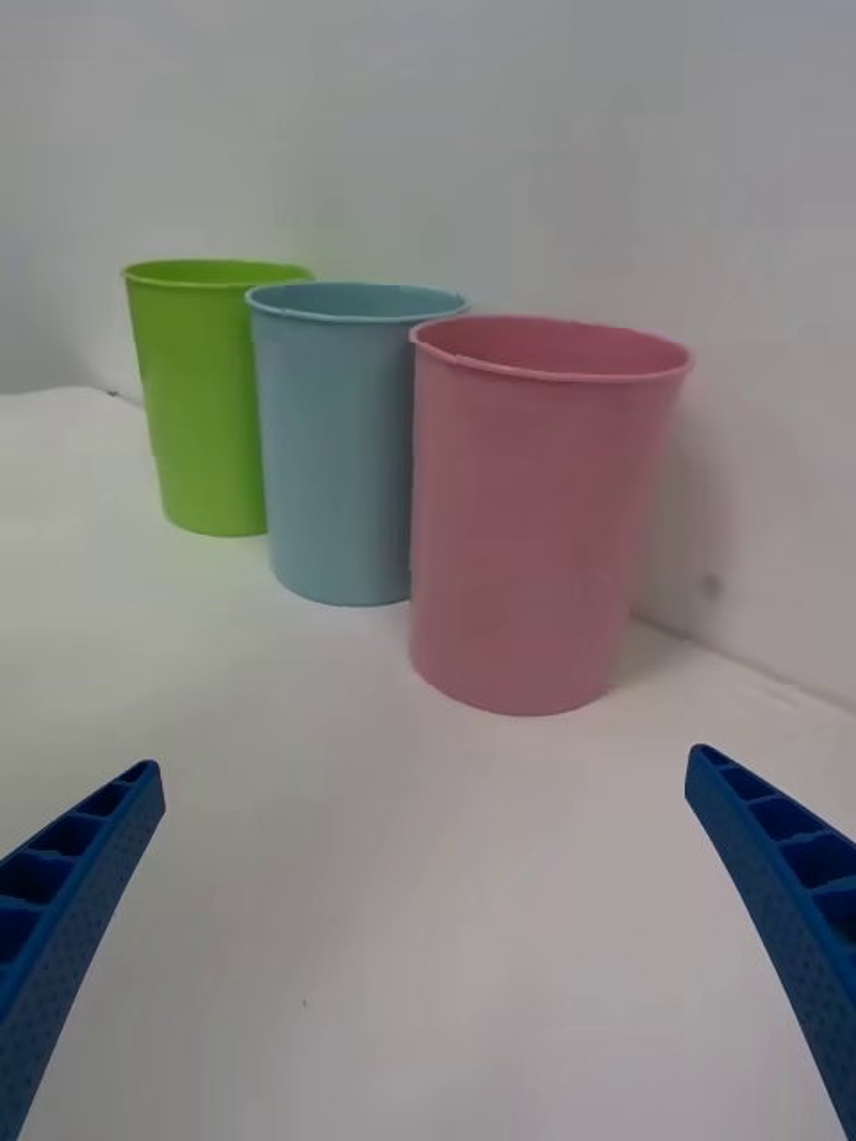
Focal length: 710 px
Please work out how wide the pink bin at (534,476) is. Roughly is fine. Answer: 14 cm
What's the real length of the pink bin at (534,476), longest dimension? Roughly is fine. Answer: 26 cm
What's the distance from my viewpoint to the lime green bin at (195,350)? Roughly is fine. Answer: 56 cm
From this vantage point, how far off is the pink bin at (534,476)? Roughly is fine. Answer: 37 cm
